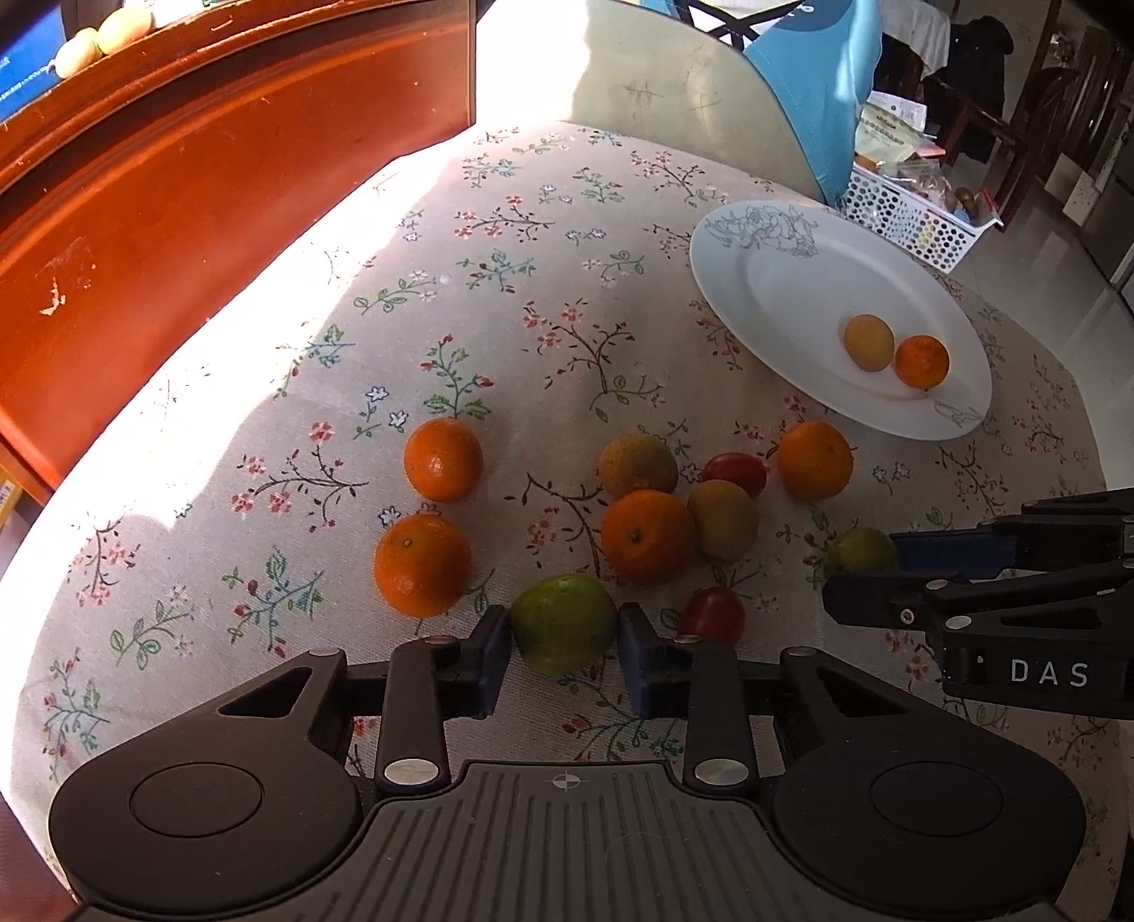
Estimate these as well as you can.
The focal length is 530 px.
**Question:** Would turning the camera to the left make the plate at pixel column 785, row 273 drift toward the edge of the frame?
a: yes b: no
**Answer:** a

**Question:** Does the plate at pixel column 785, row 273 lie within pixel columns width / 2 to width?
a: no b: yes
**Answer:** b

